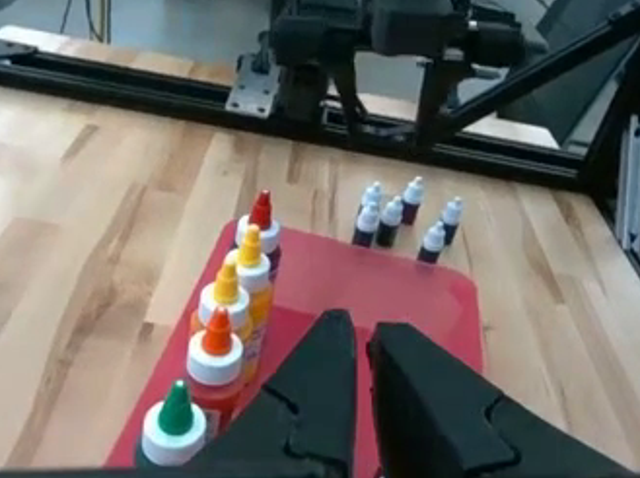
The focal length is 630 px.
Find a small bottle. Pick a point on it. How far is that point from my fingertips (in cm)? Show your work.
Where the fingertips would meet: at (371, 342), depth ~ 11.0 cm
Small bottle: at (176, 426), depth ~ 26.6 cm
Forward = object depth - fingertip depth = 26.6 - 11.0 = 15.6 cm
Right of the fingertips ~ -6.8 cm
Down from the fingertips ~ 6.3 cm
Total distance = sqrt(forward**2 + right**2 + down**2) = sqrt(15.6**2 + (-6.8)**2 + 6.3**2) = 18.1 cm
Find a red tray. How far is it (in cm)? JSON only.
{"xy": [391, 290], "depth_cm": 52.9}
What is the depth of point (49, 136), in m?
0.634
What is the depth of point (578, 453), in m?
0.060
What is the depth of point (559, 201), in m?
0.728
